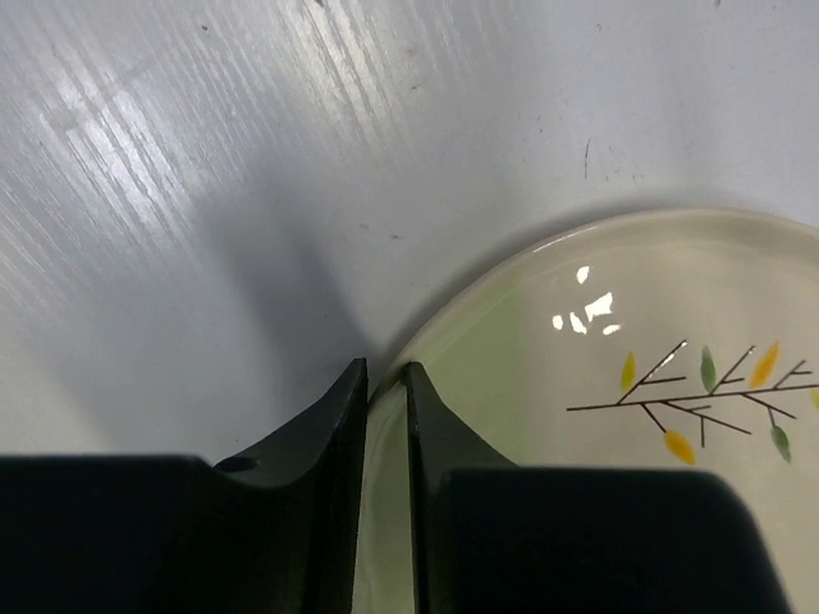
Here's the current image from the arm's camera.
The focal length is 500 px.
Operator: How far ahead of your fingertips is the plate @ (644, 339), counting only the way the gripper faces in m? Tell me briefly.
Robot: About 0.014 m.
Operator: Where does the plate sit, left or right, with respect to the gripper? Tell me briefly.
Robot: Right, that's it.
